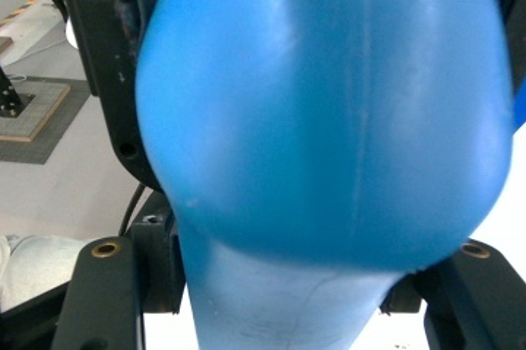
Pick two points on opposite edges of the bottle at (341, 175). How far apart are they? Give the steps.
True size: about 5.3 cm
Endpoints: (157, 175), (506, 175)
Apparent size = 506 - 157 = 349 px
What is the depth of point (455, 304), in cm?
6.1
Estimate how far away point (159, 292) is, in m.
0.08
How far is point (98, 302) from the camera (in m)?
0.06
